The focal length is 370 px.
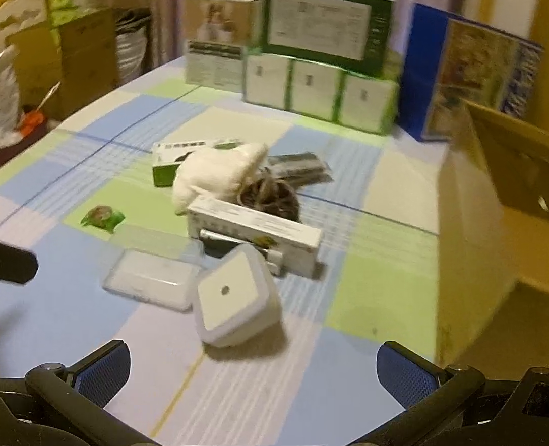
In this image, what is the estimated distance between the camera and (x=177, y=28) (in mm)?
1597

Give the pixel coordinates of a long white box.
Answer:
[255, 230]

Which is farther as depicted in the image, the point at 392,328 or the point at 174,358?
the point at 392,328

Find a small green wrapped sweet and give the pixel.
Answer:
(102, 217)

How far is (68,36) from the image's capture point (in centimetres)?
103.4

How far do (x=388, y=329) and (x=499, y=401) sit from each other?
24.0 cm

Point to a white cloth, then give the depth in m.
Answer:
(217, 172), 0.381 m

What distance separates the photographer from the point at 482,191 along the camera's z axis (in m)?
0.275

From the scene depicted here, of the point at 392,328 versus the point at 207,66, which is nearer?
the point at 392,328

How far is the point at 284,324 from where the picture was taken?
0.298m

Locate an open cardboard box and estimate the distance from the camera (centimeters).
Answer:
(547, 252), 40.9 centimeters

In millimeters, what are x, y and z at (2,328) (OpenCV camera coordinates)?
(-231, 86, 251)

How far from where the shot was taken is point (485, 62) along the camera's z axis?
1.725ft

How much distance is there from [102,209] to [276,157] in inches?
8.28

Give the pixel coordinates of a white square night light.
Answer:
(235, 303)

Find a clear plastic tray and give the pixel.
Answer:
(151, 275)

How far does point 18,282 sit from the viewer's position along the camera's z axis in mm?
158

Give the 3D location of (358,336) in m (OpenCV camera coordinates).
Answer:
(0.070, 0.092, 0.296)

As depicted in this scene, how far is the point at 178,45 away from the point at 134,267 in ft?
5.374

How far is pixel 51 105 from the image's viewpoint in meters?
1.115

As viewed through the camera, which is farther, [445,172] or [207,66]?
[207,66]

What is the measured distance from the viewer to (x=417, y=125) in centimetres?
59.0

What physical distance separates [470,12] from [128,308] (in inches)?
59.38
